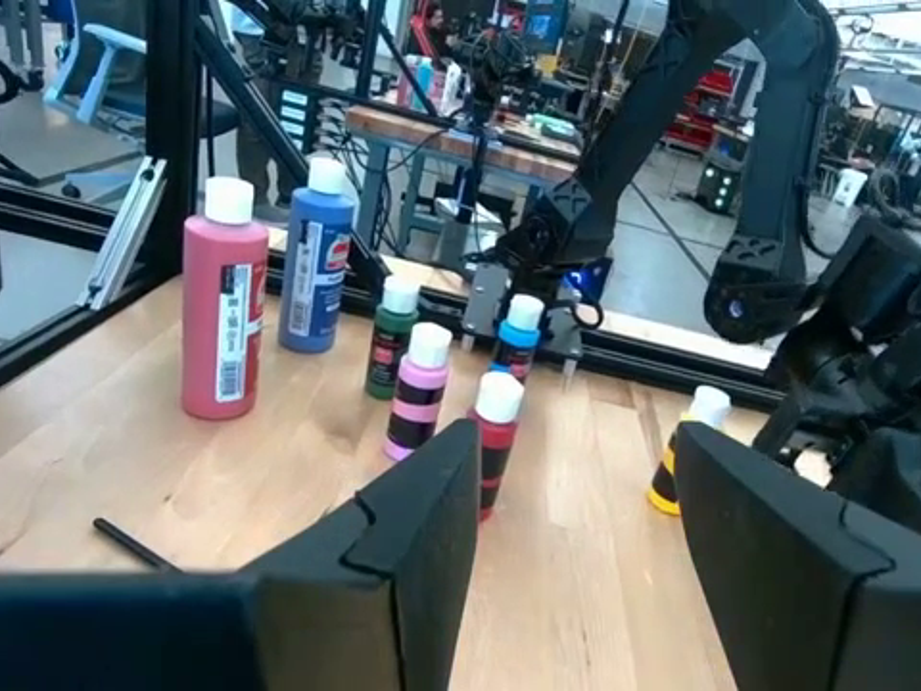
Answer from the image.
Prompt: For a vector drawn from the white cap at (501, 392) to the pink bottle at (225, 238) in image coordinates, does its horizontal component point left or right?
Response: left

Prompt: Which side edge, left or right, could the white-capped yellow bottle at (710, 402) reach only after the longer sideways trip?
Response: left

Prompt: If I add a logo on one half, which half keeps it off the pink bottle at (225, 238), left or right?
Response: right

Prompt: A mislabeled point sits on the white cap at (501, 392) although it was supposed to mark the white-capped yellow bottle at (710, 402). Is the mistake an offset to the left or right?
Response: left

